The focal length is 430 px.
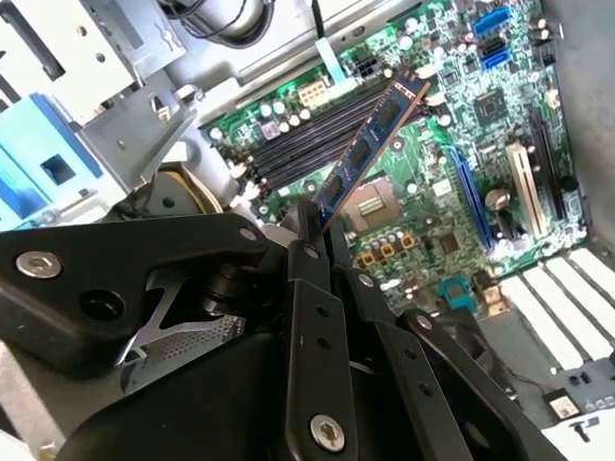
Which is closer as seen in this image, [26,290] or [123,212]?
[26,290]

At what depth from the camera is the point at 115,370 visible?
6.9 cm

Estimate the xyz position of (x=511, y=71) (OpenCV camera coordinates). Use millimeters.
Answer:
(145, -114, 308)

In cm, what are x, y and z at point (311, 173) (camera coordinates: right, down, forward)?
(0.3, -4.5, 33.9)

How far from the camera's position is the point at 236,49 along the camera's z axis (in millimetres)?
306

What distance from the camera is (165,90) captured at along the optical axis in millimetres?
284

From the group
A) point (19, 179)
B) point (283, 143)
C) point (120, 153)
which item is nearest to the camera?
point (19, 179)

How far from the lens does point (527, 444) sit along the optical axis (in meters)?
0.084

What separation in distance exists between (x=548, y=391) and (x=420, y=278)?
0.454ft

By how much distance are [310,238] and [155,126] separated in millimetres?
160

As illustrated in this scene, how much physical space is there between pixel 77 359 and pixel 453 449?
6.2 cm

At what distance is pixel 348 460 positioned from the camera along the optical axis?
6.0 cm

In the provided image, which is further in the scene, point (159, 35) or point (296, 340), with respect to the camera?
point (159, 35)

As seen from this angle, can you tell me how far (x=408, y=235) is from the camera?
14.31 inches

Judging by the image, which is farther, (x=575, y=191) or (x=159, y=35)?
(x=575, y=191)

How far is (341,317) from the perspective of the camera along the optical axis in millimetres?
92

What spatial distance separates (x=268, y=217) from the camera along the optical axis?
0.355 m

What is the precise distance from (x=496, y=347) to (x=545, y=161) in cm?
15.2

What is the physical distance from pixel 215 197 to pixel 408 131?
6.40 inches

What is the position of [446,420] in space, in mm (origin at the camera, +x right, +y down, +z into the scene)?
(25, 34, 75)

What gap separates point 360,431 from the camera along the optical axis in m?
0.073

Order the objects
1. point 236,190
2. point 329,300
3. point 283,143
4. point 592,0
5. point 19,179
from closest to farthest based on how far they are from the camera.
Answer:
point 329,300, point 19,179, point 592,0, point 283,143, point 236,190

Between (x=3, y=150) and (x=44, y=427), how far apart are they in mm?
146
